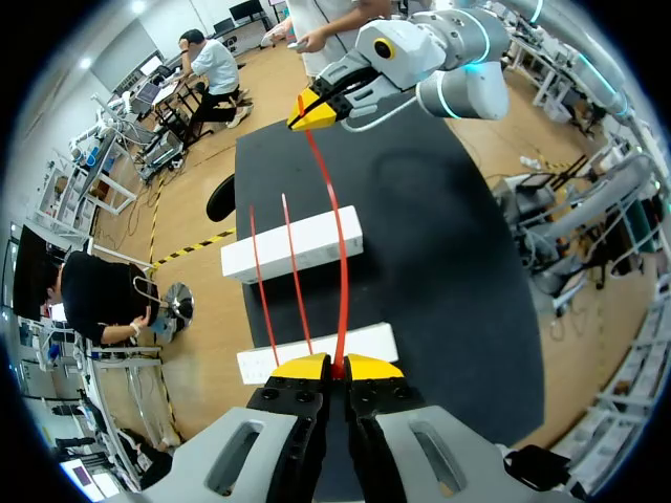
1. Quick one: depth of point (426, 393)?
39.0 centimeters
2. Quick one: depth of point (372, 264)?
47.9 centimeters
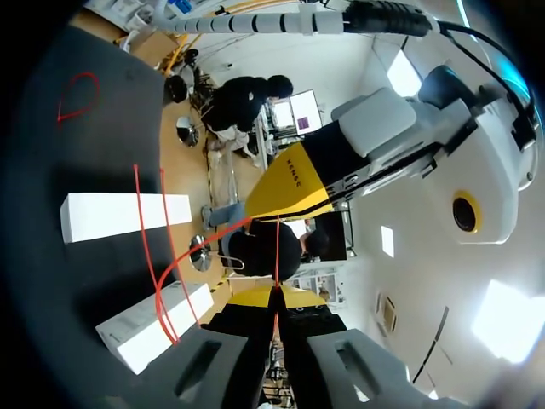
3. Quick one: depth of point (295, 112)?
215.1 centimeters
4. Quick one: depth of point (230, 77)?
223.7 centimeters
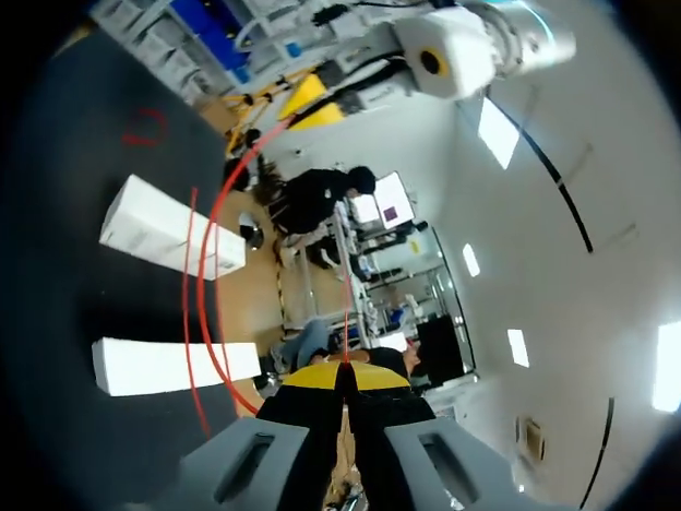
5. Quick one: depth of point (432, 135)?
289.5 centimeters
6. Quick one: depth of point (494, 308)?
330.0 centimeters
